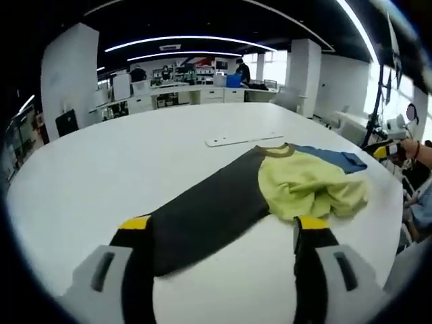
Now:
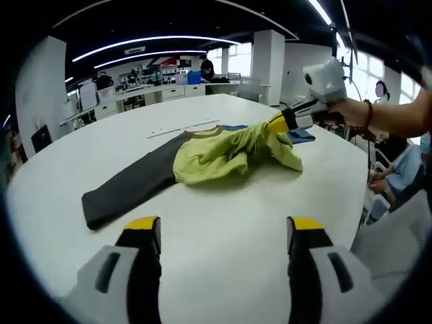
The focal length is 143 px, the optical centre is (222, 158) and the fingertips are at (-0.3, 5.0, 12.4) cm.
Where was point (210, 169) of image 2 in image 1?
[305, 201]
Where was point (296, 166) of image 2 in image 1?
[364, 199]
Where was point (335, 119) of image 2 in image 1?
[399, 154]
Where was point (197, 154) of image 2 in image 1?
[287, 181]
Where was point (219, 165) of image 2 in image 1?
[313, 198]
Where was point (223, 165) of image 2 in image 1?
[315, 198]
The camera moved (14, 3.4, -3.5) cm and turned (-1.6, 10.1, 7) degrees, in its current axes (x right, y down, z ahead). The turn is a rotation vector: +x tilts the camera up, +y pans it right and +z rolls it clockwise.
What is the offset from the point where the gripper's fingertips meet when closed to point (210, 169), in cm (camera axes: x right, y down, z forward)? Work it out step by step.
Same point in image 1: (305, 201)
Lens distortion: too large to triangulate
Depth by eye: about 27.6 cm
Right of the camera = (x - centre x) * depth / focal length = (210 - 222) * 27.6 / 143 = -2.3 cm
Down from the camera = (y - centre y) * depth / focal length = (169 - 158) * 27.6 / 143 = 2.1 cm
From the fingertips = (right, down, depth) - fingertips = (-2.3, 2.1, 27.6) - (-0.3, 5.0, 12.4) = (-2.0, -2.9, 15.2) cm
Would the fingertips close on that exact spot? no
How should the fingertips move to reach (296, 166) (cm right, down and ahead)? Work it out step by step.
Same point in image 1: (364, 199)
Lens distortion: too large to triangulate
Depth by eye: about 29.1 cm
Right of the camera: about 16.8 cm
Down from the camera: about 1.8 cm
From the fingertips = (right, down, depth) - fingertips = (16.8, 1.8, 29.1) - (-0.3, 5.0, 12.4) = (17.1, -3.2, 16.7) cm
Would the fingertips close on that exact spot? no
